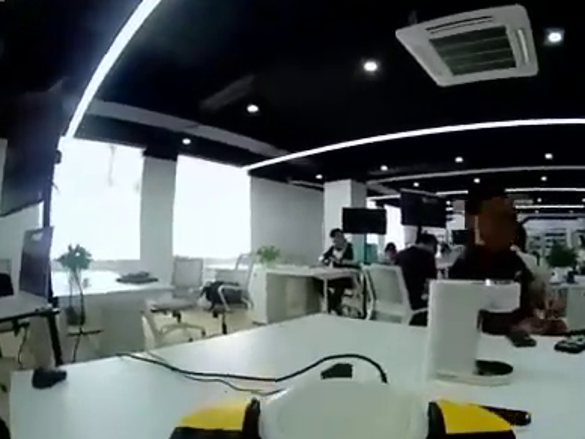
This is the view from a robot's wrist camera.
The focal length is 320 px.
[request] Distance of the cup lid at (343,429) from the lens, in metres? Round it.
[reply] 0.08 metres
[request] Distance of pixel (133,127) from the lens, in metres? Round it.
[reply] 4.60 metres
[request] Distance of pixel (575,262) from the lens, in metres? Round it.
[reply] 2.12 metres
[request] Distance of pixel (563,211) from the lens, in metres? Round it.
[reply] 4.37 metres
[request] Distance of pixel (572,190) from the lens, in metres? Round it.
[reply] 4.22 metres
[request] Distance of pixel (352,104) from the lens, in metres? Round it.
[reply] 3.92 metres
